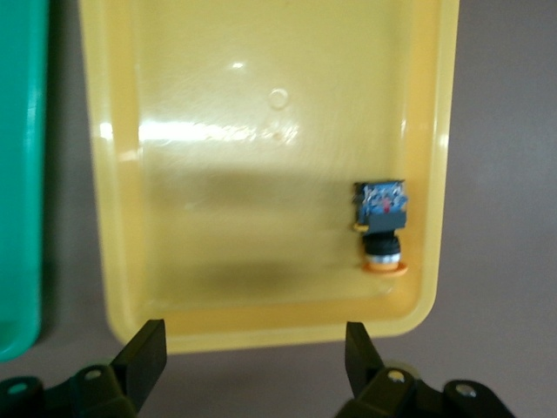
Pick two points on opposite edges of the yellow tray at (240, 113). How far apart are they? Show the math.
Physical span ~ 26.3 cm
Opposite edges: (96, 175), (445, 175)
Span in the image = 445 - 96 = 349 px
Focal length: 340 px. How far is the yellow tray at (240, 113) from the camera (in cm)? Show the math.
Depth = focal length * physical span / span in the image = 340 * 26.3 / 349 = 25.6 cm
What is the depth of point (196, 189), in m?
0.271
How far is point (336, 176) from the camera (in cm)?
28.6
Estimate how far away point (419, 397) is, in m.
0.102
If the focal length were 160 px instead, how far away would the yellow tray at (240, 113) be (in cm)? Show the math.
Depth = focal length * physical span / span in the image = 160 * 26.3 / 349 = 12.1 cm
